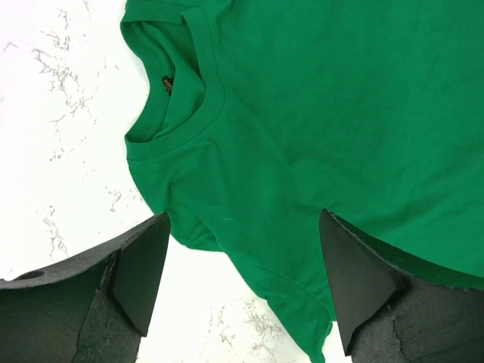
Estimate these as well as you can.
Question: Figure out whether the green fabric at (308, 106) lies left or right of the hand. Use a full sentence.
Answer: With the gripper as reference, the green fabric at (308, 106) sits to the right.

Question: The green fabric at (308, 106): still ahead of the fingertips after they advance 3.1 in in the direction they face? True or false?
Answer: true

